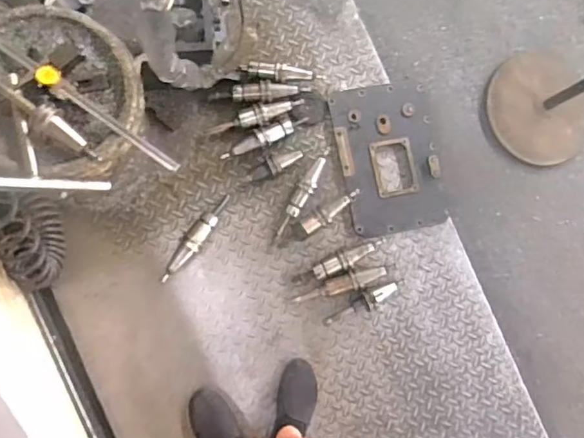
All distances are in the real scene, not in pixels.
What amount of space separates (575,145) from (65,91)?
58.99 inches

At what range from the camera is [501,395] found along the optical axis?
4.142 ft

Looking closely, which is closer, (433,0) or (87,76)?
(87,76)

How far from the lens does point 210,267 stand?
4.029ft

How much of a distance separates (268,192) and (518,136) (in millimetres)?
869

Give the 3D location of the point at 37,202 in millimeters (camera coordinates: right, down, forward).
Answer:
(-562, -36, 1155)

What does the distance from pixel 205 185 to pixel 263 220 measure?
0.165m

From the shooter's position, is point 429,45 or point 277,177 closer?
point 277,177

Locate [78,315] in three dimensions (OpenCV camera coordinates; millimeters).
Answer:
(-487, 220, 1189)

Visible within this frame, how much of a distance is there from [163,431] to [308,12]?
3.534ft

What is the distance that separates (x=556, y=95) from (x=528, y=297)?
0.644 meters

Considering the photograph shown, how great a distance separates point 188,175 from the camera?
1.256 meters

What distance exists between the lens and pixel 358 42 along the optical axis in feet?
4.349

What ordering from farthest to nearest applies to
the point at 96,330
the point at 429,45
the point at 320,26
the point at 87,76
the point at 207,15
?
the point at 429,45 → the point at 320,26 → the point at 96,330 → the point at 207,15 → the point at 87,76

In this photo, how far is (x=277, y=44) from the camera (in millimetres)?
1302

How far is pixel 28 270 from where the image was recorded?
110.5 centimetres

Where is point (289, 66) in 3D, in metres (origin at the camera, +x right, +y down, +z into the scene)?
(-0.006, -0.371, 1.258)

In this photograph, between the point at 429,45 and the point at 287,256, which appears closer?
the point at 287,256

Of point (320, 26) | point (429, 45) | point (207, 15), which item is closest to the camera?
point (207, 15)

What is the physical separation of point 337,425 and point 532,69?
126.3cm

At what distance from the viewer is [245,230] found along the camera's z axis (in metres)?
1.252

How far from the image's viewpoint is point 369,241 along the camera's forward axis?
1.260 metres

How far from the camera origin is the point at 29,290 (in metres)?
1.111
